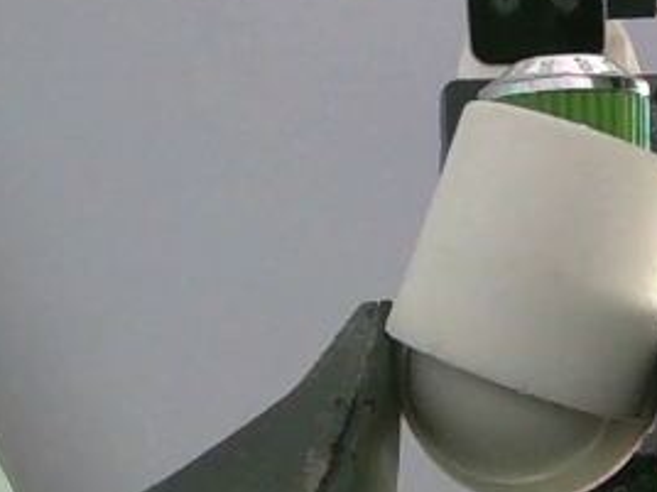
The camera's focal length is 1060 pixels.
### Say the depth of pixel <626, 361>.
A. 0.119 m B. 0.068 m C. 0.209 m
A.

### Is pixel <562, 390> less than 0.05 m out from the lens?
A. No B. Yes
A.

